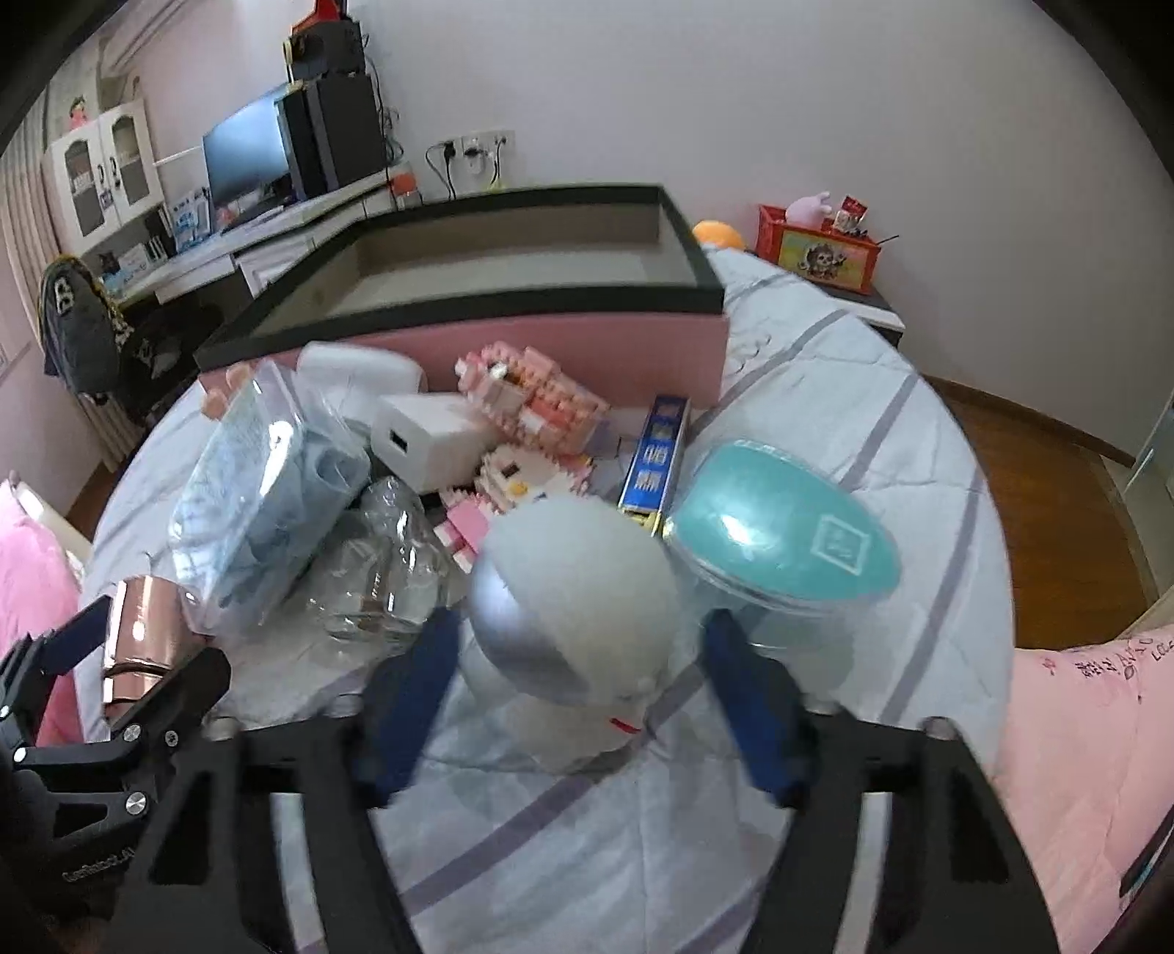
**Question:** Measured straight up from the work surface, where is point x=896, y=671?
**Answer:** 0.0 centimeters.

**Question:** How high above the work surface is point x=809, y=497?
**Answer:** 3.3 centimeters.

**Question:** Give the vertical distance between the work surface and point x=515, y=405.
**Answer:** 3.7 centimeters.

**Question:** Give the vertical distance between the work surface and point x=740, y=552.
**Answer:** 3.0 centimeters.

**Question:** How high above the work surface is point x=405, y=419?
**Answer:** 3.3 centimeters.

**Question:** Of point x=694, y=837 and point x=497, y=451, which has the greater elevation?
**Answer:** Point x=497, y=451.

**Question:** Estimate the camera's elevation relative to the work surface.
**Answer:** 12.7 centimeters.

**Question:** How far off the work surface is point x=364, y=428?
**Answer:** 2.6 centimeters.

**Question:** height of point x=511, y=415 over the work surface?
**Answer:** 3.5 centimeters.

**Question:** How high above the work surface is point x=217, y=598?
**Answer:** 2.3 centimeters.

